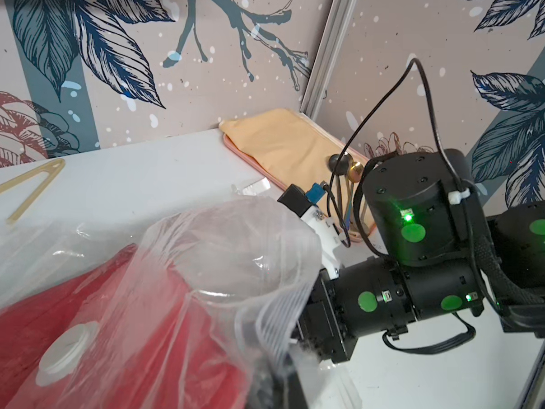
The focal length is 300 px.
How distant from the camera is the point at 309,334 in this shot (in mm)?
248

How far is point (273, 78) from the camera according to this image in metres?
0.81

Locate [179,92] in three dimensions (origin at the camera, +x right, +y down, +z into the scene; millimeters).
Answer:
(-204, -230, 662)

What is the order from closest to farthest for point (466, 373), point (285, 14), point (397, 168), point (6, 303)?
point (397, 168), point (6, 303), point (466, 373), point (285, 14)

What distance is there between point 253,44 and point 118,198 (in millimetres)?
456

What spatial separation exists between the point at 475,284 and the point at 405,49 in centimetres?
60.9

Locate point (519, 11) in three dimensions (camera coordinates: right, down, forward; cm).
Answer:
(42.1, -30.7, 51.1)

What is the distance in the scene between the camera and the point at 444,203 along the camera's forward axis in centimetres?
19.9

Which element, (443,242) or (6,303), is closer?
(443,242)

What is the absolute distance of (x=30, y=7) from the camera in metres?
0.44

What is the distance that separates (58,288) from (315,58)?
0.76 m

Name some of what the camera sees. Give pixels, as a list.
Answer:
- vacuum bag (224, 252)

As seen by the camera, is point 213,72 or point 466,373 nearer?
point 466,373

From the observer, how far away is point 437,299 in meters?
0.23

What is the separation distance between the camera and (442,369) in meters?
0.44

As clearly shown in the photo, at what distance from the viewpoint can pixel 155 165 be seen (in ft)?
1.92

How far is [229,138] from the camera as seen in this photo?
0.69 m

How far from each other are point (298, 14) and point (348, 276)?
2.258 ft
